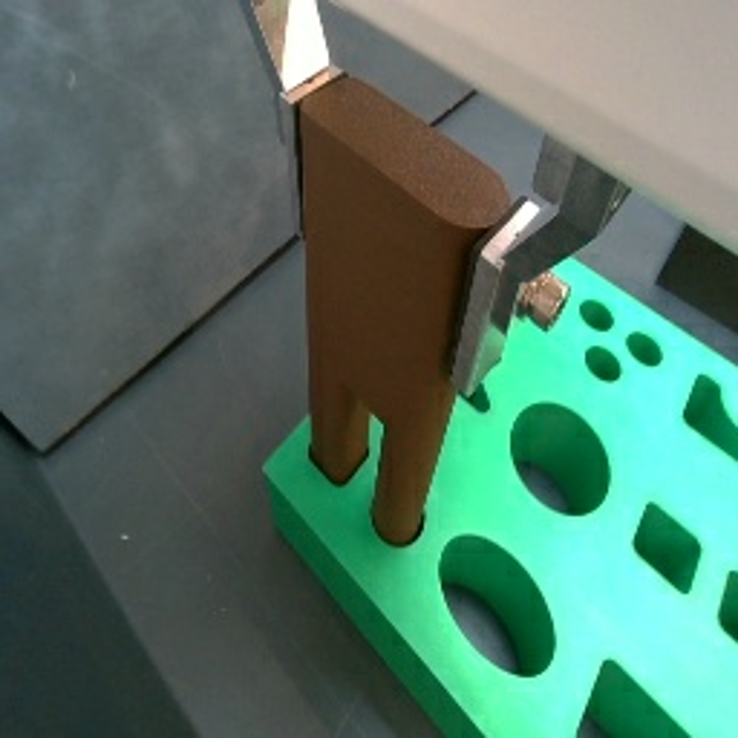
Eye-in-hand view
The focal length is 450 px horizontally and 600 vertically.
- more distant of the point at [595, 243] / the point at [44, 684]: the point at [595, 243]
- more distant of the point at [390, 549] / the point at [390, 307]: the point at [390, 549]
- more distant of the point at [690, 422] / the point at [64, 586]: the point at [690, 422]
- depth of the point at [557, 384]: 26.1cm
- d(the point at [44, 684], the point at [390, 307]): 13.4cm
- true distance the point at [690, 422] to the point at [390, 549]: 21.6cm
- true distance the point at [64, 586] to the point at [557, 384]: 26.1cm
